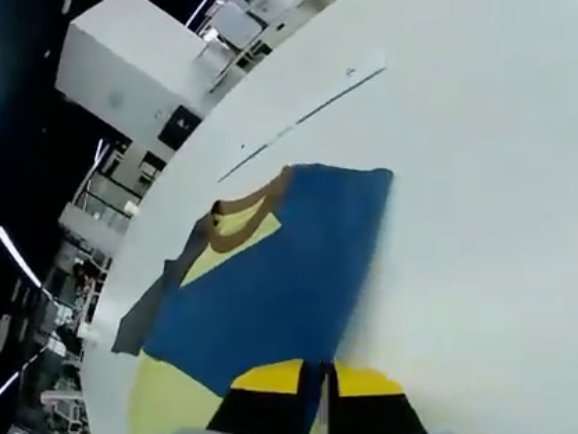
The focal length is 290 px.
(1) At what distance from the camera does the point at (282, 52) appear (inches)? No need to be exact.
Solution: Depth: 28 in.
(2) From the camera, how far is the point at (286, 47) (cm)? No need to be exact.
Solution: Depth: 69 cm.
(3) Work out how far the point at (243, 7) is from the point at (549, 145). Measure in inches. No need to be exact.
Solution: Around 94 in, point to point.
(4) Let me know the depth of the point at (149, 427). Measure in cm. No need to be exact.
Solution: Its depth is about 23 cm.
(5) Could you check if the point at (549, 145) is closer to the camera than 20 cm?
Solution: yes
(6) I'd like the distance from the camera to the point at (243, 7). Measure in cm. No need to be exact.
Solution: The camera is 181 cm from the point at (243, 7).
